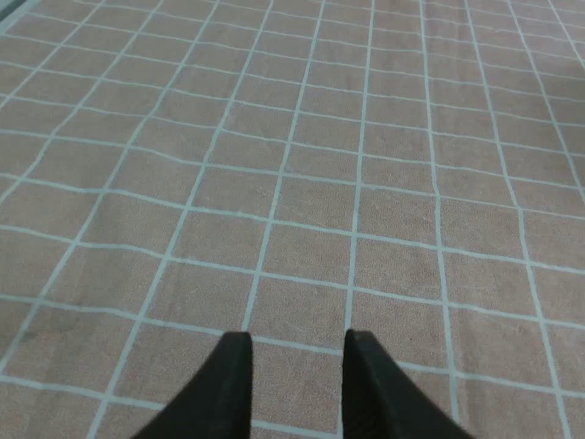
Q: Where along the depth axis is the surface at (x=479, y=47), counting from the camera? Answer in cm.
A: About 50.5 centimeters
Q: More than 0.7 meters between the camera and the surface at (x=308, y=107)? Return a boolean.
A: False
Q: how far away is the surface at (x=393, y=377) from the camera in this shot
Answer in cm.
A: About 9.4 centimeters
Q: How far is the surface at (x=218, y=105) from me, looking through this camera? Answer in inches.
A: About 15.5 inches
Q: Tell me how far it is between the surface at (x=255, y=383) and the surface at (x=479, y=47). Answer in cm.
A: About 39.6 centimeters
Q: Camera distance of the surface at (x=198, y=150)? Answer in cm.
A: About 35.3 centimeters
